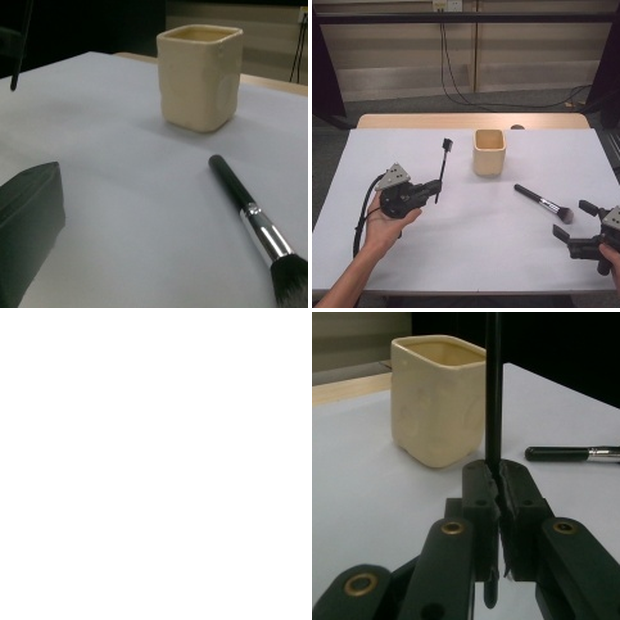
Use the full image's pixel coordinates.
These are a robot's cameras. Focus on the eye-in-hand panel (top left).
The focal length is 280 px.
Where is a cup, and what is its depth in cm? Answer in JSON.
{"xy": [199, 77], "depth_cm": 29.6}
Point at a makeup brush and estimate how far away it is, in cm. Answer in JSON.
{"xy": [257, 225], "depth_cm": 20.1}
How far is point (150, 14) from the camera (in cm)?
135.2
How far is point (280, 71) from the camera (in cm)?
147.8
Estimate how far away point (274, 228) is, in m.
0.19
